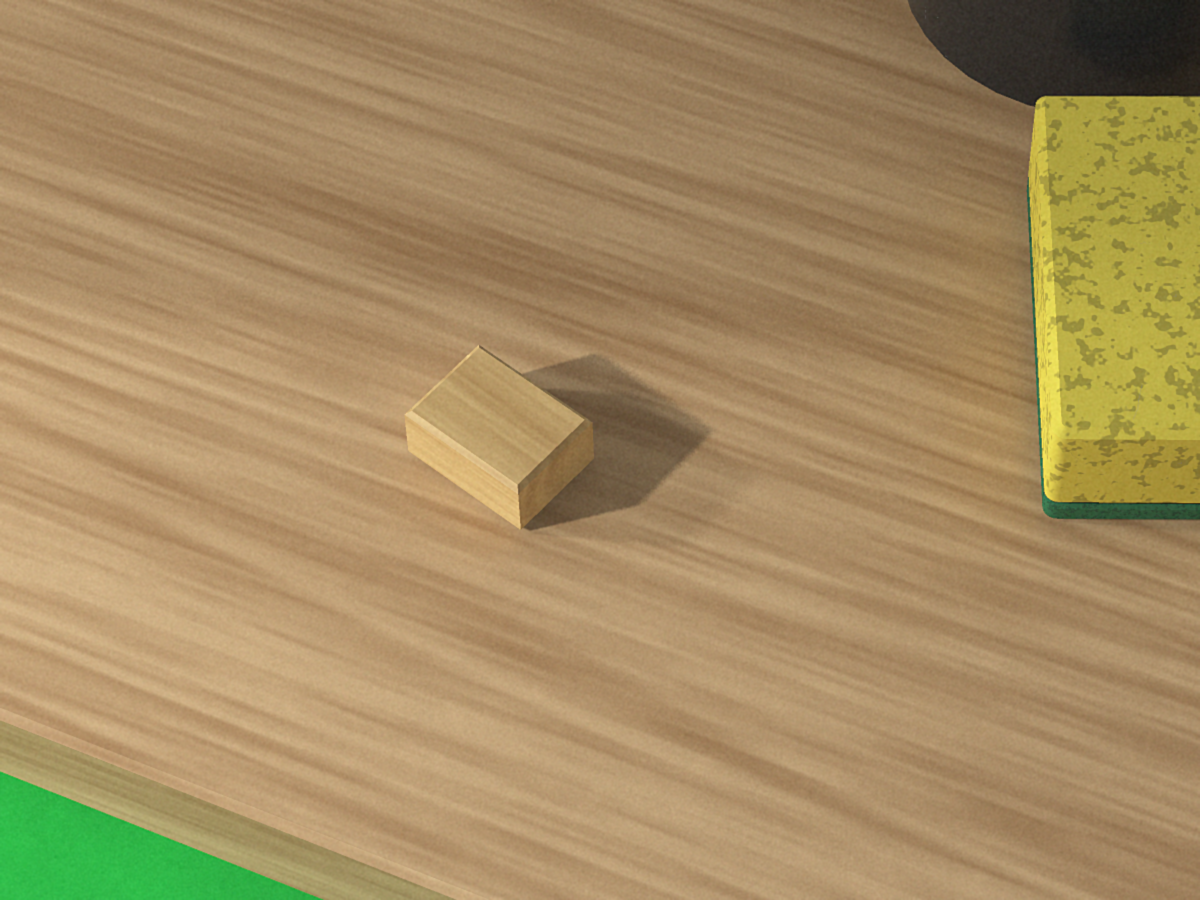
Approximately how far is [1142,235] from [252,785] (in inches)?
9.62

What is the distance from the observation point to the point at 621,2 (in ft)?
3.36

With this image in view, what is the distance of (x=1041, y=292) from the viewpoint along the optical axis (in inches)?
36.89

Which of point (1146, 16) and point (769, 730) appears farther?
point (1146, 16)

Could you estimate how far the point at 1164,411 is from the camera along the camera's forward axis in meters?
0.90

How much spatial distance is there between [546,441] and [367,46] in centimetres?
14.6

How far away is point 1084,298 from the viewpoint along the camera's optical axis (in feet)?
3.03

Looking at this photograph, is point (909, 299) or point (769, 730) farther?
point (909, 299)

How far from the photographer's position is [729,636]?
2.997 ft

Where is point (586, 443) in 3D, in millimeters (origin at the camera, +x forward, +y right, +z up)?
(933, -3, 2)

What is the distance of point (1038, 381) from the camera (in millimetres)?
946

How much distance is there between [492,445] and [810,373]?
0.08 metres

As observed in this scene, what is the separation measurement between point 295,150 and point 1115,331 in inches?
8.57

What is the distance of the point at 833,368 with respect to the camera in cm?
95.6

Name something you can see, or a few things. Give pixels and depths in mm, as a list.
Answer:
- block [499,436]: 926 mm

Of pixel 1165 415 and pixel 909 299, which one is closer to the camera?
pixel 1165 415

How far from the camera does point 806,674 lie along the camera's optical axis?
2.976 feet

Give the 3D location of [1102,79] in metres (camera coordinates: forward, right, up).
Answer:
(0.988, 0.125, 0.092)
